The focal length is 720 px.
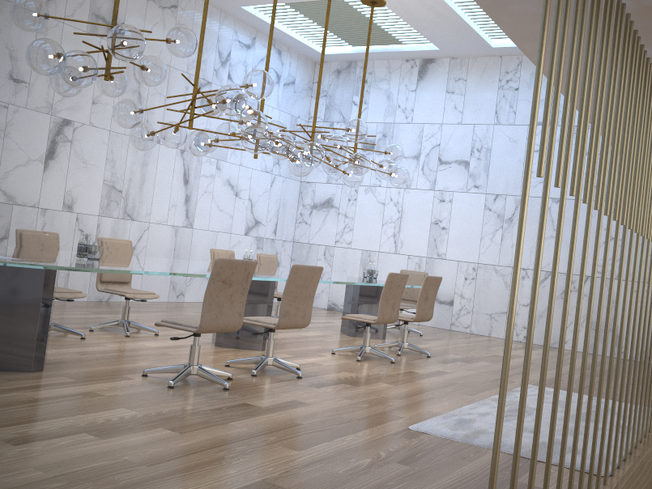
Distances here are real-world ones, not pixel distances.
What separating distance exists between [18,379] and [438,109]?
9854 mm

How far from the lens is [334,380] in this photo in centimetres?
646

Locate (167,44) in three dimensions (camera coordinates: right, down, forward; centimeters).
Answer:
(-141, -178, 640)

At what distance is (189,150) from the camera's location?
7607mm

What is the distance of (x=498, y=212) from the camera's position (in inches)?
494

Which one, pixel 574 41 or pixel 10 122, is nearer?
pixel 574 41

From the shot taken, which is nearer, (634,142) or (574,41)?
(574,41)

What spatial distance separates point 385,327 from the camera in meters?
10.1

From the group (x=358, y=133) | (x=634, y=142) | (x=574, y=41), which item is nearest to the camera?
(x=574, y=41)

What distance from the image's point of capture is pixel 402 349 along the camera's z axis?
8795mm

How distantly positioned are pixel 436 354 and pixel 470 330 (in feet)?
12.1

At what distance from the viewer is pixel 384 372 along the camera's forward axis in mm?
7191

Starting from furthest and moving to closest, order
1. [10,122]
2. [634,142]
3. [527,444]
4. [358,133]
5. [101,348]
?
[10,122], [358,133], [101,348], [527,444], [634,142]

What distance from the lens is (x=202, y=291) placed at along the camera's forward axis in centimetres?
1260

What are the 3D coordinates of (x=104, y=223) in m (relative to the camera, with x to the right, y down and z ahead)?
(-3.24, -0.32, 10.65)

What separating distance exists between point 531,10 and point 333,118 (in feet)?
36.0

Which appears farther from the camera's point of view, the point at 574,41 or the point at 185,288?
the point at 185,288

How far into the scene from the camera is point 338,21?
40.4ft

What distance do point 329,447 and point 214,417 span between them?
0.84m

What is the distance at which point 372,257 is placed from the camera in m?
13.8

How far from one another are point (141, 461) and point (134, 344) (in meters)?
3.70

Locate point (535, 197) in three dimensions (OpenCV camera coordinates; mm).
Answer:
(3611, -801, 12210)

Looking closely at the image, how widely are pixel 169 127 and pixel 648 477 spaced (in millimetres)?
5132
